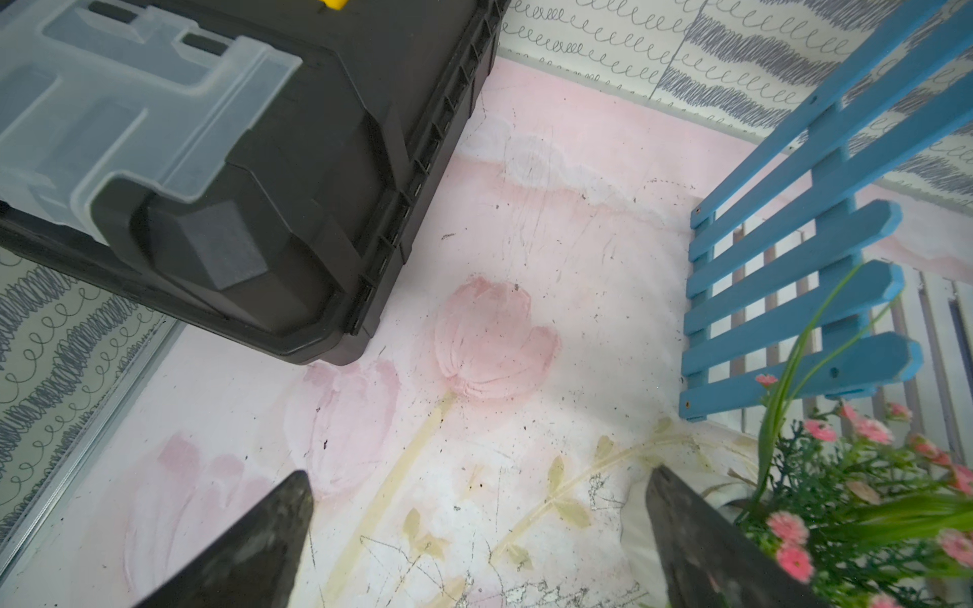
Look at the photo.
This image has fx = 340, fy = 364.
Seen from the wrist camera, the pink plant at <788, 528> sits off the gripper axis vertically, at 3cm down.
The gripper's remaining advance to be level with the white pot at <717, 488> is 7cm.
The distance from the camera to the pink plant at <788, 528> is 12cm.
As shown by the wrist cam, the gripper reaches the white pot at <717, 488> in aim by moving down.
